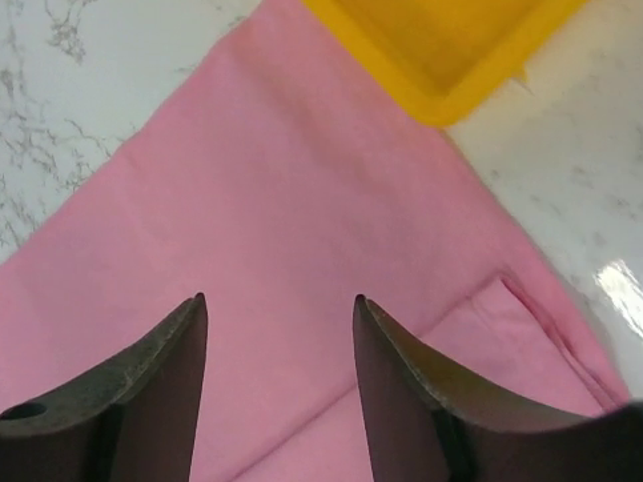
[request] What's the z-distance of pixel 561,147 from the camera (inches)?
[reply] 10.7 in.
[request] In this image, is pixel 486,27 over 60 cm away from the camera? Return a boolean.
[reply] False
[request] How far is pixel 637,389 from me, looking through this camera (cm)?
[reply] 25.8 cm.
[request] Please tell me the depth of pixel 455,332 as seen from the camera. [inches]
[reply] 11.5 in.
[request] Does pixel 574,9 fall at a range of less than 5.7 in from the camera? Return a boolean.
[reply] False
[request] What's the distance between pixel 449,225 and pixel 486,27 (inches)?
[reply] 4.2 in.
